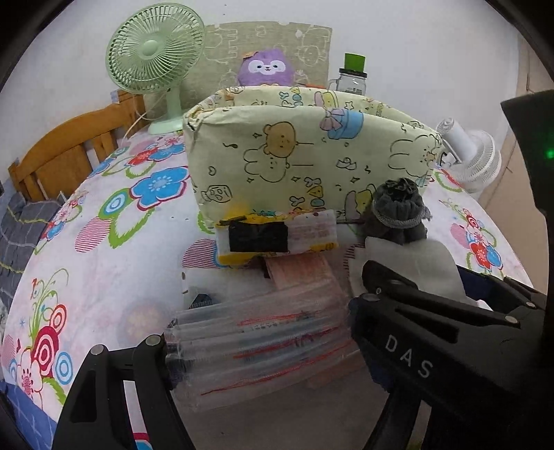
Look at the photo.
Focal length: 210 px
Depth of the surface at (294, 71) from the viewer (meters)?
Maybe 0.465 meters.

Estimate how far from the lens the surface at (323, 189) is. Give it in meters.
Approximately 0.150 meters.

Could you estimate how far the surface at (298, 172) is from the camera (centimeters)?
Close to 13.7 centimeters.

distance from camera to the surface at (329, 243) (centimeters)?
Estimated at 12.2 centimeters.

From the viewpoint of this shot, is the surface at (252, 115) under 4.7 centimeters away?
nope

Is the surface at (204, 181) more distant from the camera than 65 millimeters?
yep

